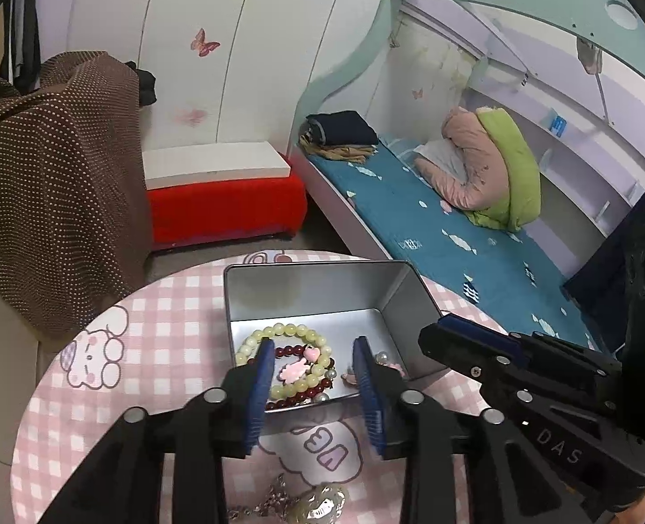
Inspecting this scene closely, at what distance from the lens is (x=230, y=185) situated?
1004 millimetres

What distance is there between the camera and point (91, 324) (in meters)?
0.167

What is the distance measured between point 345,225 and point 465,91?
1464 mm

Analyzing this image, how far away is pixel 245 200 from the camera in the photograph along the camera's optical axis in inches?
42.60

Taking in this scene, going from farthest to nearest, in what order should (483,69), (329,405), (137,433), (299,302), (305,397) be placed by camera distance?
(483,69) > (299,302) > (305,397) > (329,405) > (137,433)

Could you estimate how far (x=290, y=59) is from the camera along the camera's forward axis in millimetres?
1019

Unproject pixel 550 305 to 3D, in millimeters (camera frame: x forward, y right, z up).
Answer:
(899, 1003, -175)

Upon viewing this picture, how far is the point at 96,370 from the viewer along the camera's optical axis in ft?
0.475

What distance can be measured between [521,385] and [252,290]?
169 mm

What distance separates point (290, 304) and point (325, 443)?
0.109 meters

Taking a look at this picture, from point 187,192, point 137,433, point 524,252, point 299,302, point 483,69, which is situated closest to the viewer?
point 137,433

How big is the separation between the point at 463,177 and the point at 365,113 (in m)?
0.642

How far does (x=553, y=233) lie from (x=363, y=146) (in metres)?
1.222

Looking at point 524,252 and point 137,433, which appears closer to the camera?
point 137,433

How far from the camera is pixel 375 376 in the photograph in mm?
89

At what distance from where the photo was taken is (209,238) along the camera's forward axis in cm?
112.2

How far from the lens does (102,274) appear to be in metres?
0.489

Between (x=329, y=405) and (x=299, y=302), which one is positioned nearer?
(x=329, y=405)

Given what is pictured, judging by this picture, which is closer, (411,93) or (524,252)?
(524,252)

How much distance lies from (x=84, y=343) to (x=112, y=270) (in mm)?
447

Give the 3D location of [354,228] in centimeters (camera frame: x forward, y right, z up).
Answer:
(98.5, 11.5, 12.0)

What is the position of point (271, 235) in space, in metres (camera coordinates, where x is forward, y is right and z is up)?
(1.372, -0.254, 0.134)

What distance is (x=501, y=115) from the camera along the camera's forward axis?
106.3 centimetres
